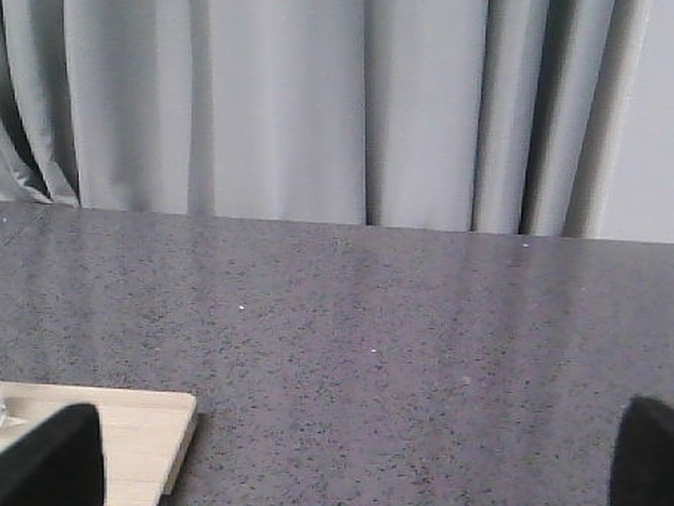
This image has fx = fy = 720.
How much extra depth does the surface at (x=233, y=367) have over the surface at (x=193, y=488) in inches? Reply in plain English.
The front-to-back separation from the surface at (x=193, y=488) back to the surface at (x=233, y=367) is 4.3 in.
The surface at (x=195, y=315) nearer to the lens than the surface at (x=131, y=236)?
Yes.
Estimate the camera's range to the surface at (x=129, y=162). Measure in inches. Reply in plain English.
The distance between the lens and the surface at (x=129, y=162) is 29.7 in.
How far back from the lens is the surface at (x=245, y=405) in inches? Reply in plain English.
Looking through the camera, the surface at (x=245, y=405) is about 18.5 in away.
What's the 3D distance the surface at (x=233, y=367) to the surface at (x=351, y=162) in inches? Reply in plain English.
A straight line from the surface at (x=233, y=367) to the surface at (x=351, y=162) would be 11.8 in long.
